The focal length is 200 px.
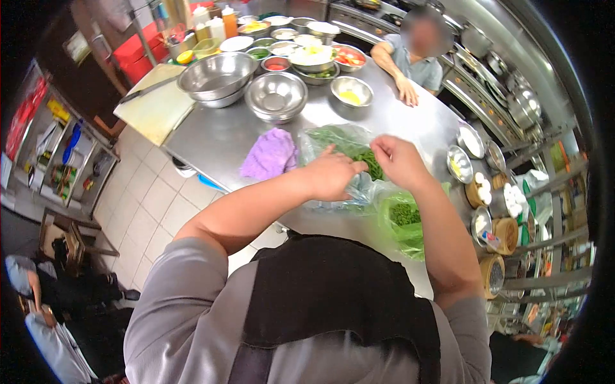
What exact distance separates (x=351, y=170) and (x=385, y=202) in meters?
0.20

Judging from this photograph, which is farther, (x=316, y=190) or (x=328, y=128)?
(x=328, y=128)

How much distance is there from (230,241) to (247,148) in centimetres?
44.6

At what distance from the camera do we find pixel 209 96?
1.575 feet

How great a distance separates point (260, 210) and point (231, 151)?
43.4 centimetres

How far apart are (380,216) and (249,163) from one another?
1.251 ft

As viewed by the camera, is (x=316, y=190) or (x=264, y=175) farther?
(x=264, y=175)

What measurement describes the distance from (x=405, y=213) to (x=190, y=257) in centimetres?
52.6

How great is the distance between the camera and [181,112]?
540mm

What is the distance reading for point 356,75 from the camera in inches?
25.85

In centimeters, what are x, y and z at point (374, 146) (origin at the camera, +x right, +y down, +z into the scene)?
(14.7, -10.0, 36.4)

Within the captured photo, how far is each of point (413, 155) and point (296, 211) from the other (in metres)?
0.36

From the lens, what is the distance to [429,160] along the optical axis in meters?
0.61

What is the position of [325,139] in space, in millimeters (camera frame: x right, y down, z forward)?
(64, -147, 490)

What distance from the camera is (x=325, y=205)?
43.0 cm

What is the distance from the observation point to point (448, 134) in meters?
0.66

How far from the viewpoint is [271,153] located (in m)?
0.51

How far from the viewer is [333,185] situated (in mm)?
353

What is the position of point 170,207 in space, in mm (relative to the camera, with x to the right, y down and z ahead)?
(-991, 80, 1262)

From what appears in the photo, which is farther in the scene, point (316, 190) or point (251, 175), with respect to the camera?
point (251, 175)

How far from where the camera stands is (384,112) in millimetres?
653
